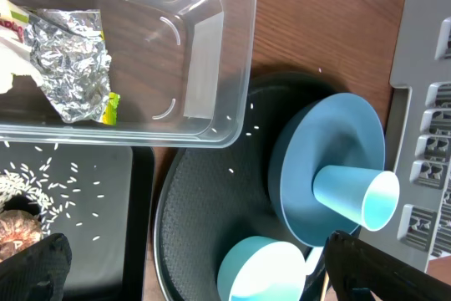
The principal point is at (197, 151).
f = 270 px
Question: What translation vector, in m, points from the camera to the cup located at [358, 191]? Axes: x right, y down, z forward.
Answer: (0.193, 0.049, 0.324)

